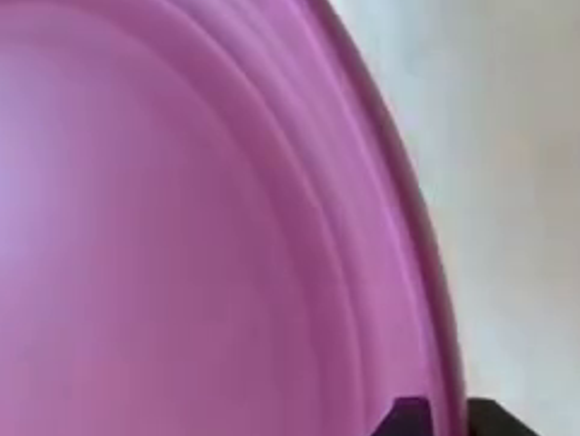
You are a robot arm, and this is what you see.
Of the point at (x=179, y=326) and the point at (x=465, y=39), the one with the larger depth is the point at (x=465, y=39).
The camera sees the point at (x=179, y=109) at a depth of 141 millimetres.
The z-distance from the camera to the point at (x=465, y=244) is 222 millimetres.
